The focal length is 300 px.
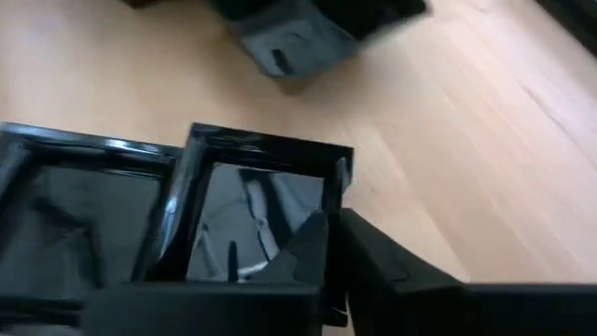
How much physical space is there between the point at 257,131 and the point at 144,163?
4.5 cm

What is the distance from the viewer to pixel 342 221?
0.09m

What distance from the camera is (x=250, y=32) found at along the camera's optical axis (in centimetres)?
13.7

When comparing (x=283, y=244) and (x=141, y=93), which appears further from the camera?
(x=141, y=93)

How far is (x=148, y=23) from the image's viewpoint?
0.476 feet

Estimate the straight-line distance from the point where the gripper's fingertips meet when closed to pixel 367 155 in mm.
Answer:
35

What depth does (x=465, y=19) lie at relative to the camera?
17.2 cm

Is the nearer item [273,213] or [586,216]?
[273,213]

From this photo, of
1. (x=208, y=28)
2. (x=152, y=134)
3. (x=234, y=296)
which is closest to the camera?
(x=234, y=296)

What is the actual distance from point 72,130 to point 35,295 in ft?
0.20

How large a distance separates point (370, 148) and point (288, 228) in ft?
0.17

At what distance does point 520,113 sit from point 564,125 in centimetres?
2.2

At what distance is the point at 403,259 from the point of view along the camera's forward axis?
6.7 centimetres

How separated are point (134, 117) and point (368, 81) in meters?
0.10

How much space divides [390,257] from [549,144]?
12.4cm

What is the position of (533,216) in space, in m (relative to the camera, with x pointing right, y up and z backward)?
(0.097, -0.019, -0.123)

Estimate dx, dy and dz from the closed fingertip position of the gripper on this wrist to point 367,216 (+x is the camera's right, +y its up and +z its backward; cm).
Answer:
(1.6, 0.1, -0.7)

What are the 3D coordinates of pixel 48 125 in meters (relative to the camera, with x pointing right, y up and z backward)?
(-0.099, 0.017, -0.117)

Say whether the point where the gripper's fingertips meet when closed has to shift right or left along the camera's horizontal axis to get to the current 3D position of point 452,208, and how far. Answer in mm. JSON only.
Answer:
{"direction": "right", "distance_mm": 51}

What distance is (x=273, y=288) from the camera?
0.04 m

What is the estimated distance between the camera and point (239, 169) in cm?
10.9

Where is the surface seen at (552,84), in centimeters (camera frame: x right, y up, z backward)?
(13.3, 4.5, -15.6)

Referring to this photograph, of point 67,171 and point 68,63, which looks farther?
point 68,63

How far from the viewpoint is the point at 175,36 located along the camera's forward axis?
5.65 inches

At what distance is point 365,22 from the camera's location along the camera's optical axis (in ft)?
0.42

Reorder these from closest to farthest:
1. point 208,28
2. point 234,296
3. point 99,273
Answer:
point 234,296, point 99,273, point 208,28

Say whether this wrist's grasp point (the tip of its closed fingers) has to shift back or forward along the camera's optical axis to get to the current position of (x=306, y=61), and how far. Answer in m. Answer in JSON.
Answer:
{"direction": "forward", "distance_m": 0.023}
